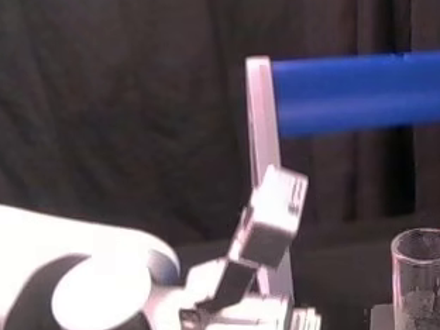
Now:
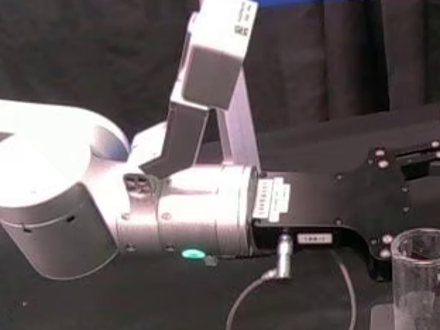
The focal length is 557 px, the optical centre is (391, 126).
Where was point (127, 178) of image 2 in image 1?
[182, 311]
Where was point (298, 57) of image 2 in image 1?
[330, 146]
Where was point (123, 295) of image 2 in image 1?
out of view
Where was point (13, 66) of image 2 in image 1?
[66, 140]
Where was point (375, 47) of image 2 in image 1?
[404, 143]
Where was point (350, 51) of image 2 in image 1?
[380, 146]
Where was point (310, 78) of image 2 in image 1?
[340, 166]
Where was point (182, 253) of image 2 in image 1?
out of view
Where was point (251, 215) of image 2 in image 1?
out of view
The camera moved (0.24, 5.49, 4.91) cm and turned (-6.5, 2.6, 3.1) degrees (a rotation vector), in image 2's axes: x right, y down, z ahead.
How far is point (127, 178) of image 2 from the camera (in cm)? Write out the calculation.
Same point in image 1: (182, 311)
Lens distortion: small
Corrected for the turn = (182, 311) rotated by (6.5, -2.6, -3.1) degrees = (168, 257)
Disparity in y = 257 - 178 = 79 px
Pixels from centre = 257 - 126 = 131 px
Depth = (focal length * move down - pixels from centre * move ahead) / disparity = (557 * 5.49 - 131 * 4.91) / 79 = (3057.93 - 643.21) / 79 = 2414.72 / 79 = 30.6 cm
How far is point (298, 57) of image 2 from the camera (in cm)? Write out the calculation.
Same point in image 1: (330, 146)
Lens distortion: small
Corrected for the turn = (330, 146) rotated by (6.5, -2.6, -3.1) degrees = (304, 87)
Disparity in y = 87 - 57 = 30 px
Pixels from centre = 87 - 126 = -39 px
Depth = (focal length * move down - pixels from centre * move ahead) / disparity = (557 * 5.49 - (-39) * 4.91) / 30 = (3057.93 - (-191.49)) / 30 = 3249.42 / 30 = 108.3 cm
